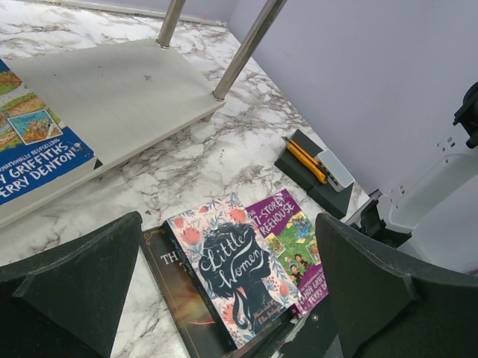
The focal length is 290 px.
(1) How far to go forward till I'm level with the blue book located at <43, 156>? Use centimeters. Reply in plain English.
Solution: 13.5 centimeters or so.
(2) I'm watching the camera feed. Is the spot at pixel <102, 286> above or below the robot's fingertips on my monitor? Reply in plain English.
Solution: The spot at pixel <102, 286> appears below the robot's fingertips in the photo.
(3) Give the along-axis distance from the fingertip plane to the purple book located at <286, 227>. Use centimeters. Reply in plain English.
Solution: I'd say 20.0 centimeters.
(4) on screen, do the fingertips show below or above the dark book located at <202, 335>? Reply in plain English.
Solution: In the photo, the fingertips are above the dark book located at <202, 335>.
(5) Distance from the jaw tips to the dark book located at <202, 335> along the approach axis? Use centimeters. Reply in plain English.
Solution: Roughly 0.8 centimeters.
